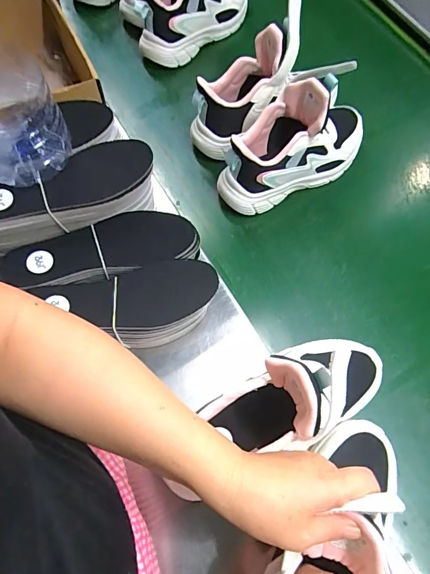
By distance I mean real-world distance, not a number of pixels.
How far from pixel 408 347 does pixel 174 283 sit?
302mm

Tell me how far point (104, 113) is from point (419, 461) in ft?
1.808

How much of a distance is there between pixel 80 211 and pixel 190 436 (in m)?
0.287

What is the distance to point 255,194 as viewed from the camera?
525 millimetres

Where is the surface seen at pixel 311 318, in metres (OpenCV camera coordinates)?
(0.126, 0.042, 0.495)

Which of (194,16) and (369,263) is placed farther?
(194,16)

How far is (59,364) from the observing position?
0.813ft

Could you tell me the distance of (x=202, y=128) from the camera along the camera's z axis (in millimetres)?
562

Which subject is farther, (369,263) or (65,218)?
(369,263)

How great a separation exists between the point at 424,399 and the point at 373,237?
0.763ft

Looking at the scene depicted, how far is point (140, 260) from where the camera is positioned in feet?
1.453

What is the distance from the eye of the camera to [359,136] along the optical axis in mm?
566

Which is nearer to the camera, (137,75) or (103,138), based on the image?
(103,138)

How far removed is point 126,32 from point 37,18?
0.179m

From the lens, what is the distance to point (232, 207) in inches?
21.60

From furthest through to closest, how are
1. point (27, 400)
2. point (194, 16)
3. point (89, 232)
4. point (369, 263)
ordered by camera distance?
point (194, 16)
point (369, 263)
point (89, 232)
point (27, 400)

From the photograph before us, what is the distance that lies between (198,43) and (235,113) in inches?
8.62

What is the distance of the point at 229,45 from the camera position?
2.317ft

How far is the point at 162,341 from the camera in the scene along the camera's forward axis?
0.431 meters

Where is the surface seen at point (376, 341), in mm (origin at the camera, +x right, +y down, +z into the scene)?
(208, 70, 480)

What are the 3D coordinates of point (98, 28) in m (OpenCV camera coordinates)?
(-0.211, -0.472, 0.743)

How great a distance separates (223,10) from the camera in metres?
0.664

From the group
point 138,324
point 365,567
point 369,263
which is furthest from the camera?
point 369,263
